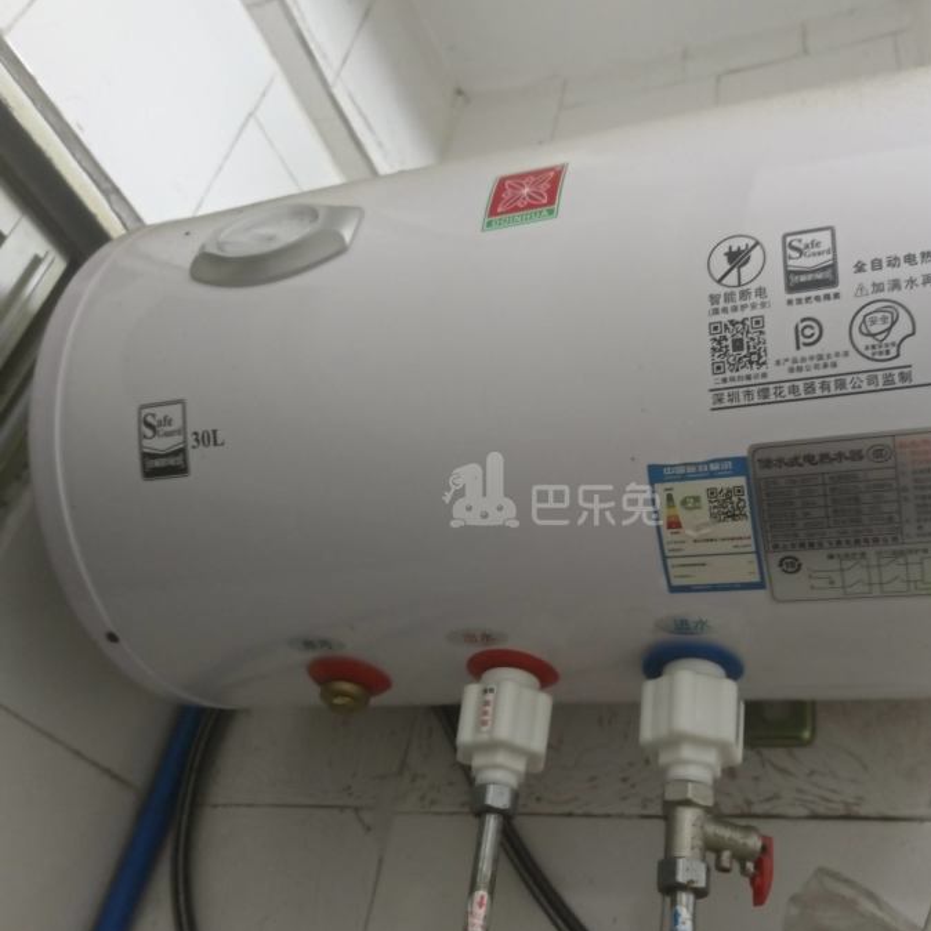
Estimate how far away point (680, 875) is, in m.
0.450
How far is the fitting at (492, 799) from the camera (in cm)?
51.1
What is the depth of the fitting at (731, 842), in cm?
47.1
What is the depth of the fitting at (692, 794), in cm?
48.1
